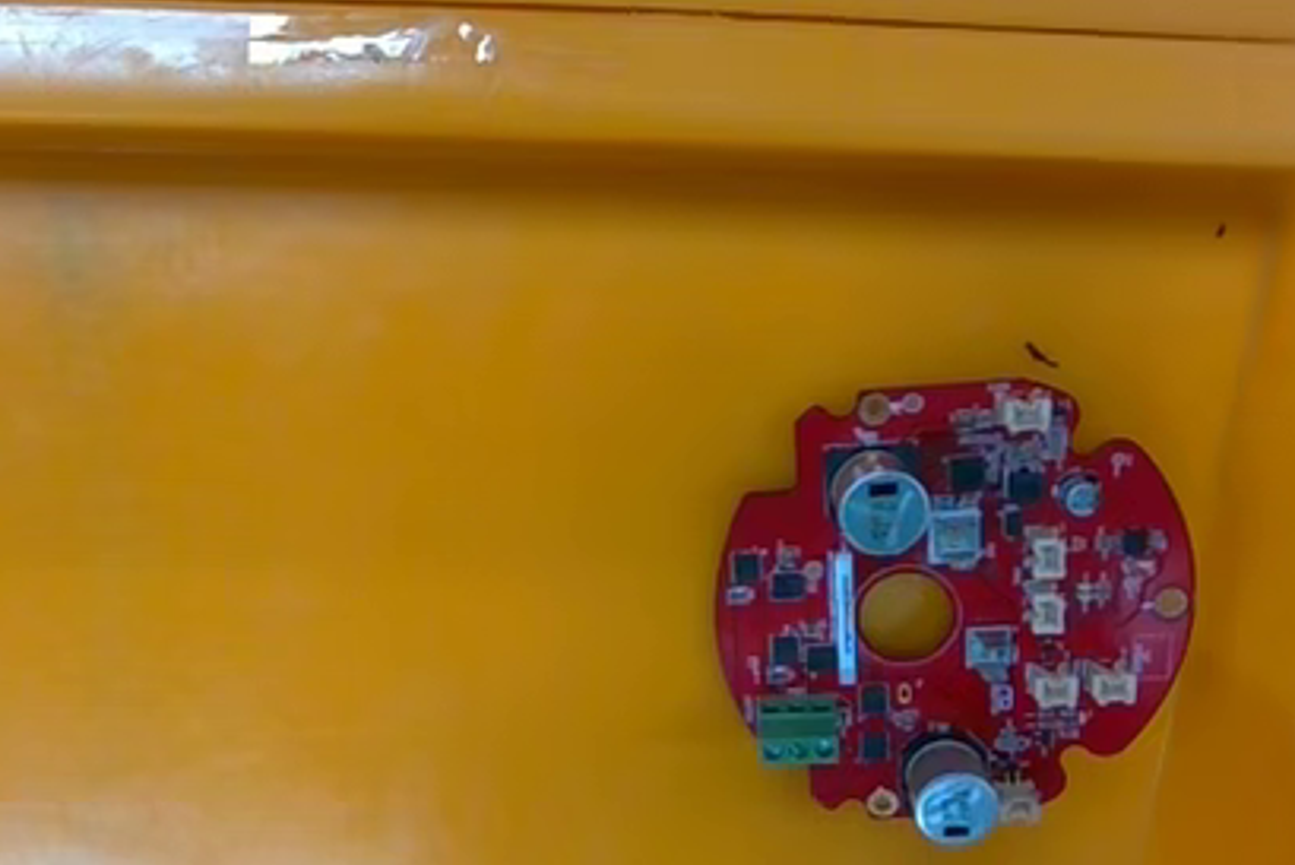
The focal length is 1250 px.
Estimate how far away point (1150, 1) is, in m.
0.156
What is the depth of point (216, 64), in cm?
15.6
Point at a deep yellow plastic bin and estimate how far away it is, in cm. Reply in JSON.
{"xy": [311, 251], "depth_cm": 22.6}
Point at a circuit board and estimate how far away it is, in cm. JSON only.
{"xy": [1062, 594], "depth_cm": 23.7}
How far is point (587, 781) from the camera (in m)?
0.265
